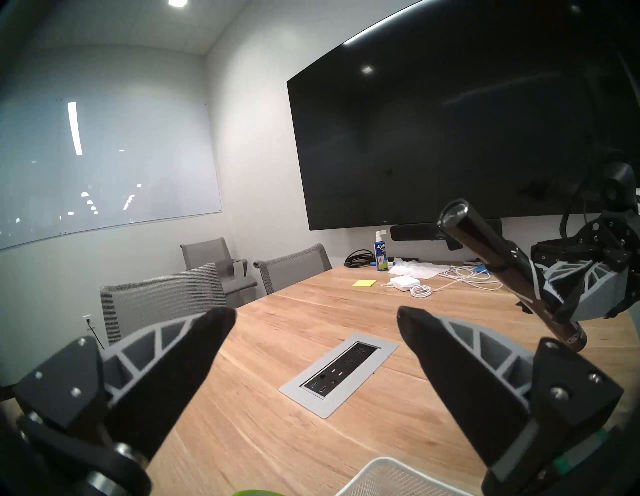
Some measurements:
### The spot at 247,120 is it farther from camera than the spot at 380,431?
Yes

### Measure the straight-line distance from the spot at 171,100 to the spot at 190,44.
2.2 ft

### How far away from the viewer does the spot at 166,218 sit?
7.2 ft

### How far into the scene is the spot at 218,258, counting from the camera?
7.9 ft

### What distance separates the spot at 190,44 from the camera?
7.0 ft

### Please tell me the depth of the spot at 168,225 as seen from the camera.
7.2 ft

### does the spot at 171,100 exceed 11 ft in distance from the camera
No

